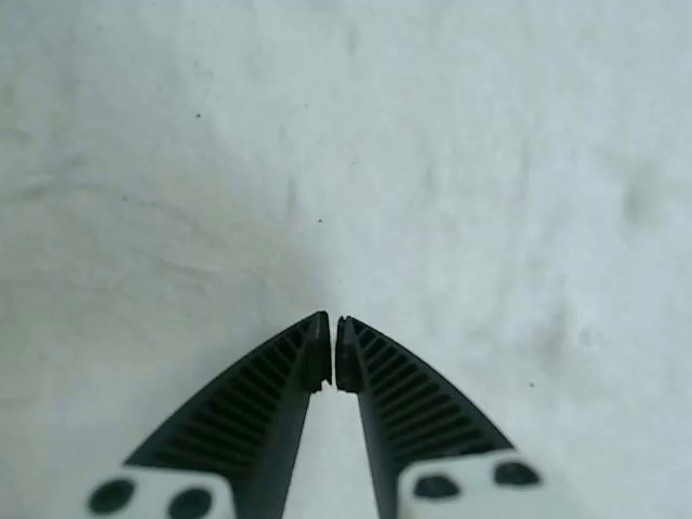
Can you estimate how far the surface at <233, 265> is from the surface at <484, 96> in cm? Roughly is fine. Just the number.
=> 8
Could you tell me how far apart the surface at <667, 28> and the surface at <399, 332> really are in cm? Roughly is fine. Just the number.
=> 11
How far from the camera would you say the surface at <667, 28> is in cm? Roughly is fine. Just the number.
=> 13
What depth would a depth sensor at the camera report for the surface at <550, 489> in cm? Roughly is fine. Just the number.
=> 7
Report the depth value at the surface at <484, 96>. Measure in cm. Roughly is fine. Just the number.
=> 13
